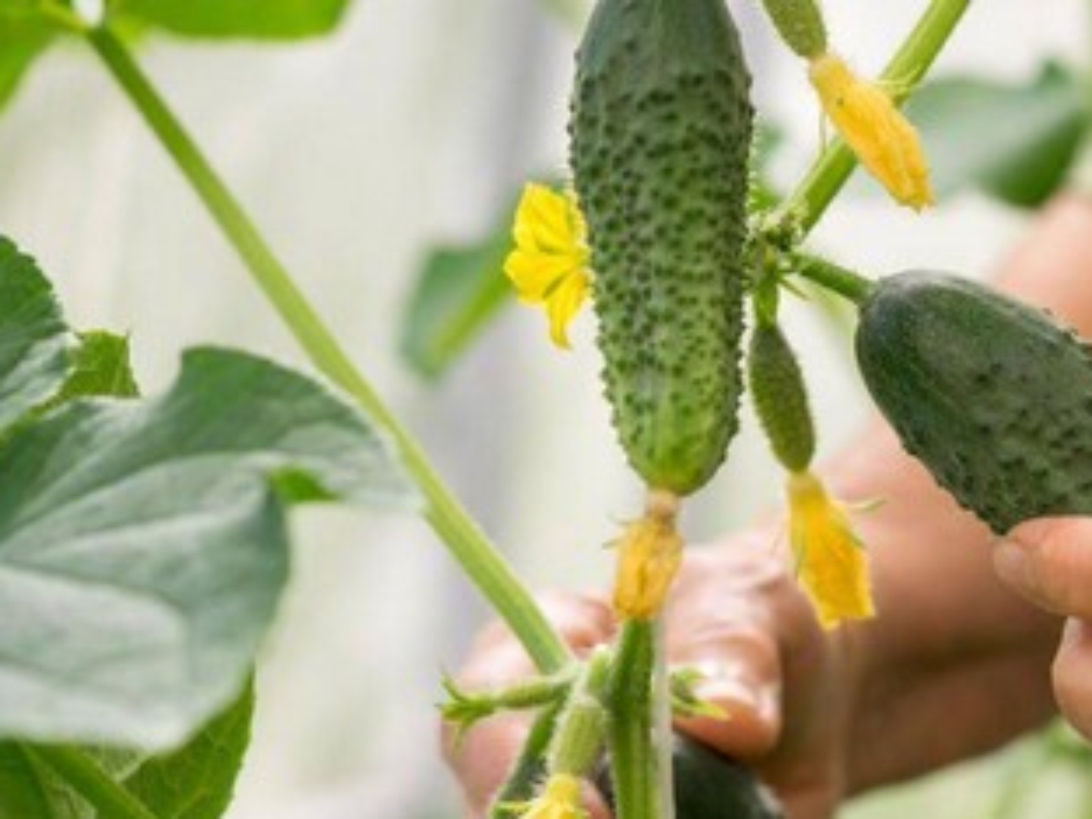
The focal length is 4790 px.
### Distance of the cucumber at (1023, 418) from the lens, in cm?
It's 82.6 centimetres away.

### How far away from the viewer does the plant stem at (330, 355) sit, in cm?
The depth is 92.7 centimetres.

